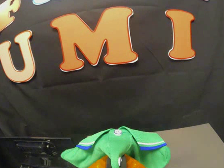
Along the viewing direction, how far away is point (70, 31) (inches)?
Point (70, 31) sits about 20.2 in away.
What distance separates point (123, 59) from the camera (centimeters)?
That's 57.0 cm.
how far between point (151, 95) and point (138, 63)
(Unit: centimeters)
20.3 cm or so.
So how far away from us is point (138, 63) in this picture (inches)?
Approximately 22.8 in.
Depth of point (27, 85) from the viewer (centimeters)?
Point (27, 85) sits about 63.2 cm away.
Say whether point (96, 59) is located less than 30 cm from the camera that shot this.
No.
